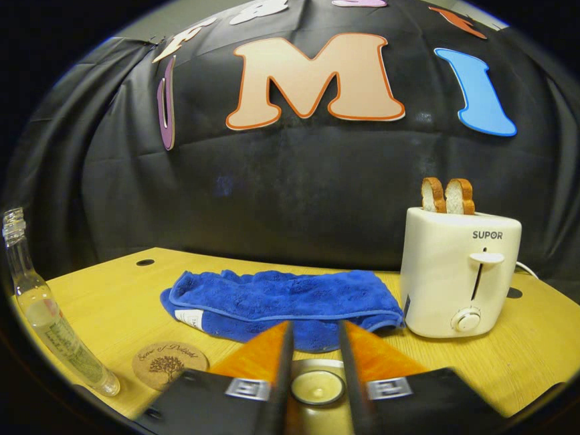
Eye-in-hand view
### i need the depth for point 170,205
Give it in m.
about 0.587 m

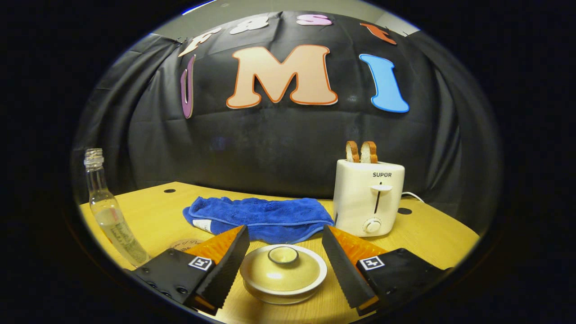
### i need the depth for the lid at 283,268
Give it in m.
about 0.102 m

